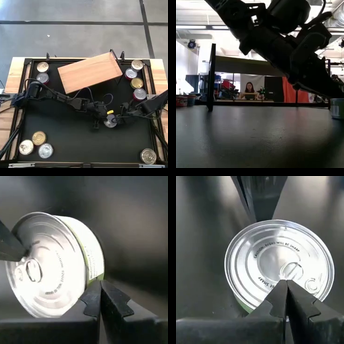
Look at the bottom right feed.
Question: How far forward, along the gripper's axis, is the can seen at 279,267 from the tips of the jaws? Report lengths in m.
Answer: approx. 0.007 m

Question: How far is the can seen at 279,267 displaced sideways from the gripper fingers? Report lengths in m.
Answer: 0.006 m to the left

